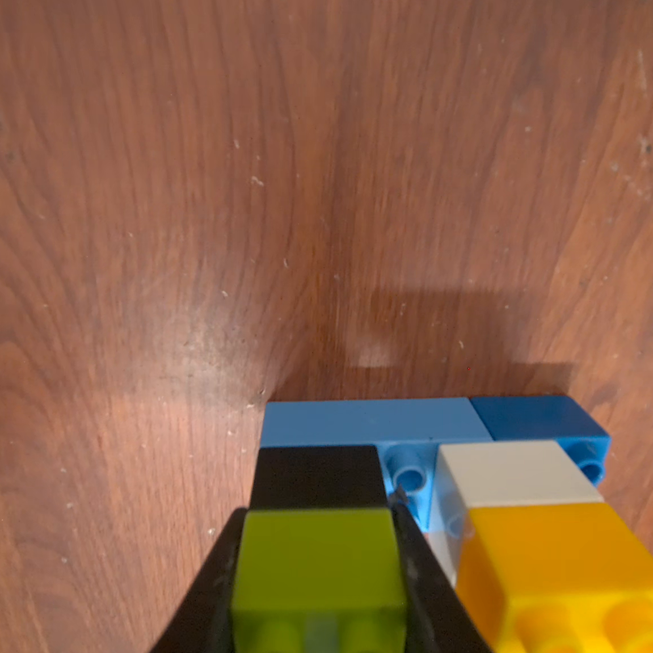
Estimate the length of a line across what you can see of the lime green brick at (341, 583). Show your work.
Actual span ≈ 2.9 cm
Edges: (235, 583), (402, 583)
Apparent span = 402 − 235 = 167 px
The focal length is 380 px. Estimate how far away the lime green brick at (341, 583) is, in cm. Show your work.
Distance = focal length × actual span ÷ apparent span = 380 × 2.9 ÷ 167 = 6.6 cm
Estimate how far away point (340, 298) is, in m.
0.106
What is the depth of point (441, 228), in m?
0.101
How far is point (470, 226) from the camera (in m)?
0.101
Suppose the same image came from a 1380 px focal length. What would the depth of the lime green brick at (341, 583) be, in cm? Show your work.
Distance = focal length × actual span ÷ apparent span = 1380 × 2.9 ÷ 167 = 24.0 cm
